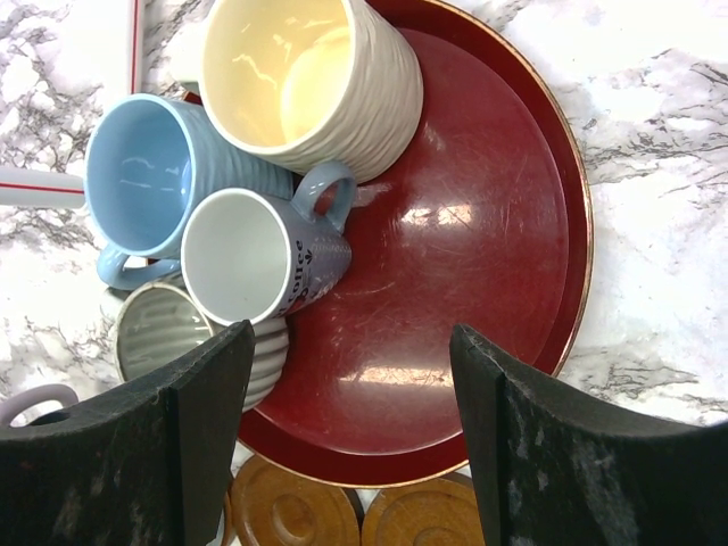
the pale grey cup at column 160, row 323 ahead of fingertips along the gripper's axis - 0.090 meters.
the light blue cup at column 157, row 156 left-right relation to gripper - Left.
fingertip plane to the red tray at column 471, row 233 - 0.106 meters.
required lateral move for the red tray - Right.
